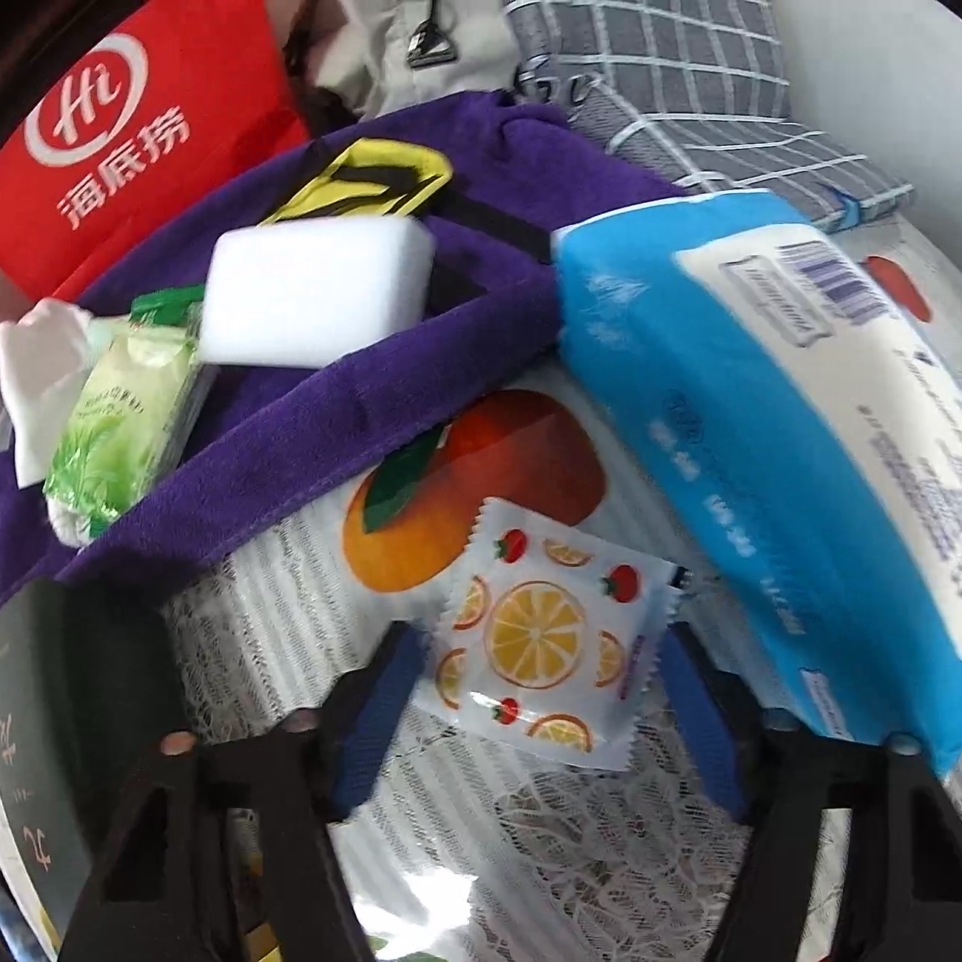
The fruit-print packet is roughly 6 cm across.
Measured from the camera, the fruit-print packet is 12 cm away.
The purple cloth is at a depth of 11 cm.
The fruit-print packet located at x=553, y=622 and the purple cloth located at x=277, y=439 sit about 9 cm from each other.
